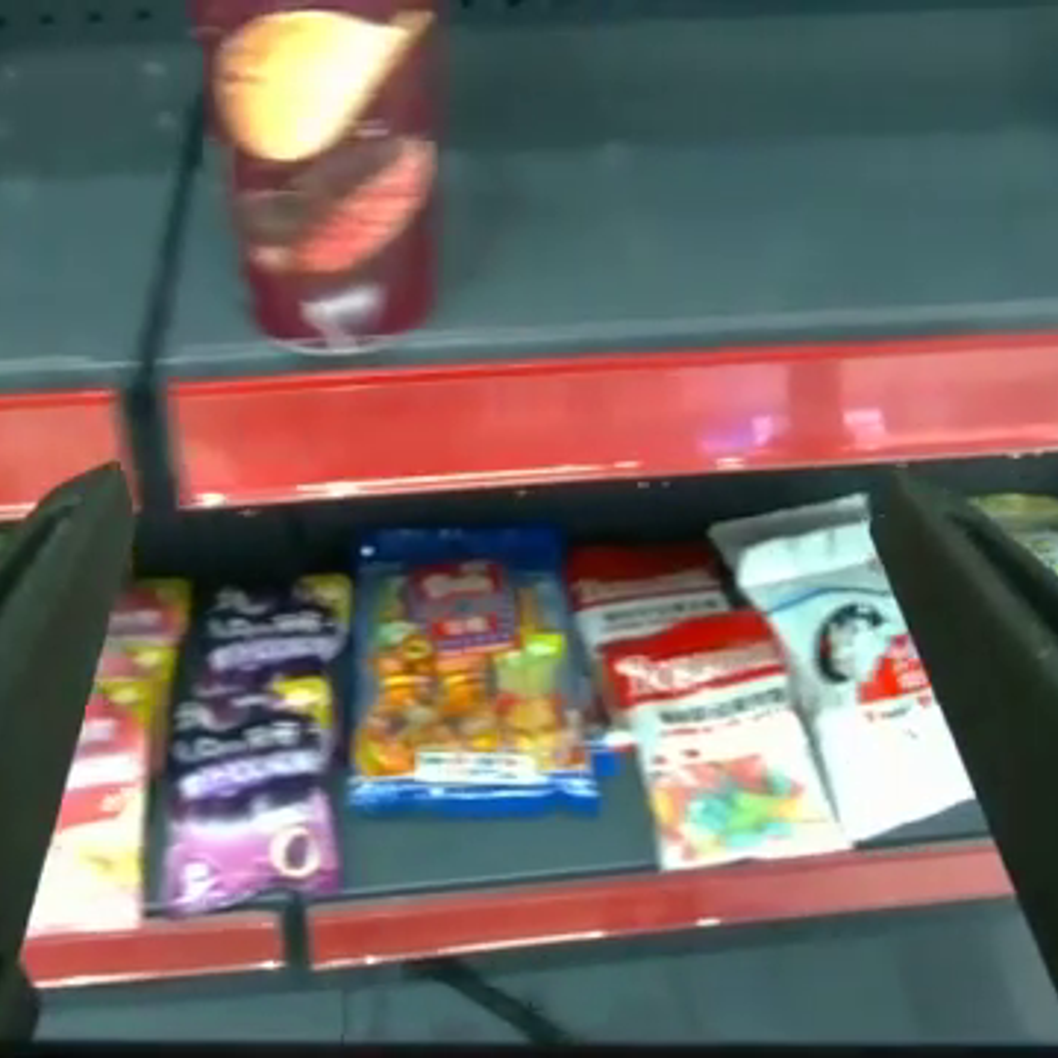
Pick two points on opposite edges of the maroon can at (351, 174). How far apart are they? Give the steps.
True span ≈ 5.9 cm
Opposite edges: (227, 174), (436, 174)
Span in pixels = 436 − 227 = 209 px
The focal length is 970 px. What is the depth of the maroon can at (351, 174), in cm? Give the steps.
Distance from the camera = focal length × true span ÷ span in pixels = 970 × 5.9 ÷ 209 = 27.4 cm
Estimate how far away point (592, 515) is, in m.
0.783
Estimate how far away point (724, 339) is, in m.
0.309
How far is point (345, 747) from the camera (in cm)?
66.0
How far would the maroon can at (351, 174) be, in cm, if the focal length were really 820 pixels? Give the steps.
Distance from the camera = focal length × true span ÷ span in pixels = 820 × 5.9 ÷ 209 = 23.1 cm
